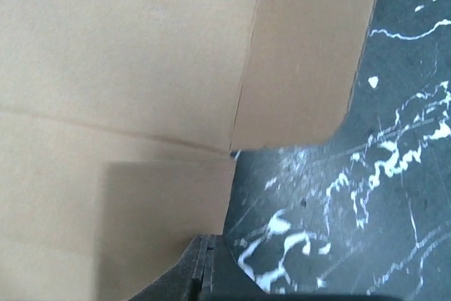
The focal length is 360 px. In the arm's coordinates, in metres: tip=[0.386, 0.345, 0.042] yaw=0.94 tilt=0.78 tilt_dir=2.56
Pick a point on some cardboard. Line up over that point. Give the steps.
Cardboard: pixel (68, 108)
Going straight down, the gripper lands at: (211, 235)
Gap right in the image ≈ -0.061 m
Gap up in the image ≈ 0.057 m
Image right, in the arm's axes = (cos(yaw), sin(yaw)) = (cos(0.94), sin(0.94)) = (0.590, 0.808)
Image up, in the arm's axes = (-sin(yaw), cos(yaw)) = (-0.808, 0.590)
Move = gap right × image right + gap up × image up = -0.061 × (0.590, 0.808) + 0.057 × (-0.808, 0.590) = (-0.082, -0.016) m
Goal = tip + move = (0.386, 0.345) + (-0.082, -0.016) = (0.304, 0.329) m
Length of the move = √((-0.082)² + (-0.016)²) = 0.084 m
Lined up already (within 0.02 m)? 0.084 ≥ 0.02, so no
